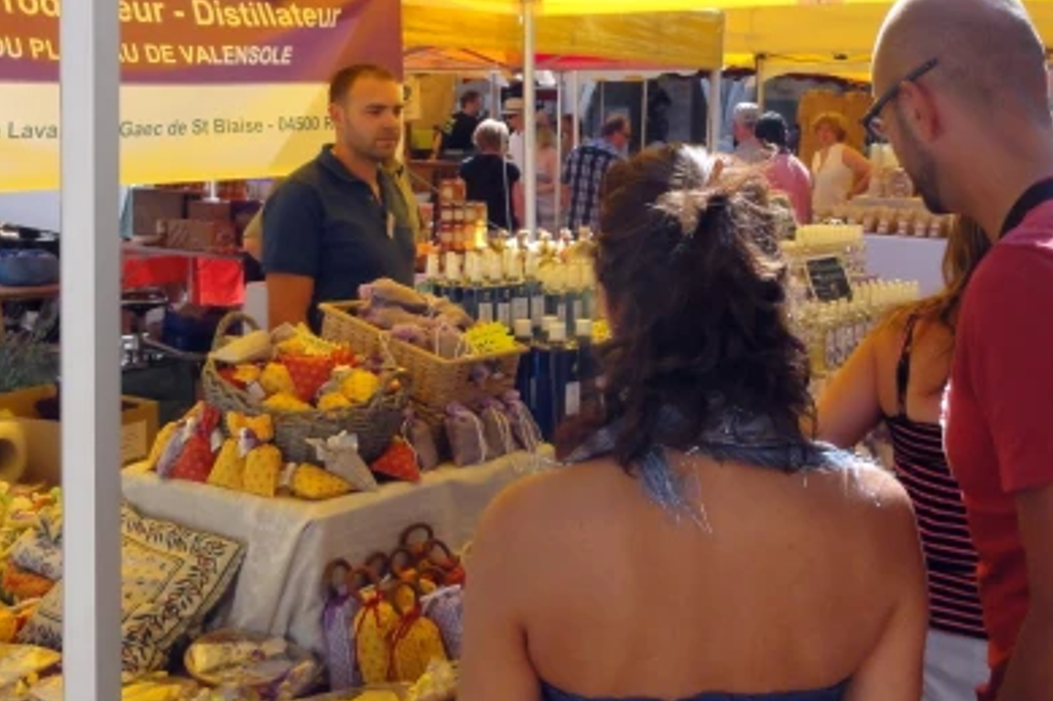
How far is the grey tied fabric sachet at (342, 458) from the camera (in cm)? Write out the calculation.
Endpoints: (334, 434), (361, 492)
Real size ≈ 13.6 cm
Apparent size = sqrt((361 - 334)^2 + (492 - 434)^2) = 64 px
Focal length ≈ 1340 px
Distance = focal length * real size / apparent size = 1340 * 13.6 / 64 = 284.8 cm
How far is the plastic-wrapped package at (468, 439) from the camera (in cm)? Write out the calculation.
Endpoints: (459, 404), (472, 465)
Real size ≈ 15.0 cm
Apparent size = sqrt((472 - 459)^2 + (465 - 404)^2) = 62 px
Distance = focal length * real size / apparent size = 1340 * 15.0 / 62 = 324.2 cm
